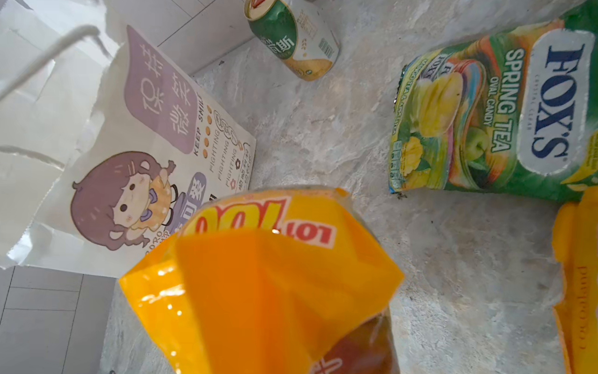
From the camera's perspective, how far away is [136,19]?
556 mm

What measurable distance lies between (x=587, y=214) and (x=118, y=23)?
0.352 meters

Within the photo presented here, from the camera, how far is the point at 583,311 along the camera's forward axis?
18.7 cm

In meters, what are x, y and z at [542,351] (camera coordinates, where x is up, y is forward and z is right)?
(-0.107, 0.227, 0.165)

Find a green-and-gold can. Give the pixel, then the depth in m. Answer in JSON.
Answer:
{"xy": [292, 24], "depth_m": 0.346}

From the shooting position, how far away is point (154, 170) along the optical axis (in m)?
0.292

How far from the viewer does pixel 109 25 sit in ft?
0.820

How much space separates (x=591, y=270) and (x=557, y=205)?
0.071 metres

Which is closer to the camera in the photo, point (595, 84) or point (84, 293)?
point (595, 84)

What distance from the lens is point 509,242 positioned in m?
0.257

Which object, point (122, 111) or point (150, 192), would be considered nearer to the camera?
point (122, 111)

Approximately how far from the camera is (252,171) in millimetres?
447

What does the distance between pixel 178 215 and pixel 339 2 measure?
0.332 meters

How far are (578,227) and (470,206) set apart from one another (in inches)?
3.04

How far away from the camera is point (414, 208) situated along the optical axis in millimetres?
305

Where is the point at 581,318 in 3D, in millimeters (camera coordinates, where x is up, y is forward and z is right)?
(-69, 187, 155)

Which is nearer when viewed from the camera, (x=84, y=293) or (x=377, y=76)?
(x=377, y=76)

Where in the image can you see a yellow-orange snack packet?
(261,321)

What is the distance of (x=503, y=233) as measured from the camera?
10.29 inches
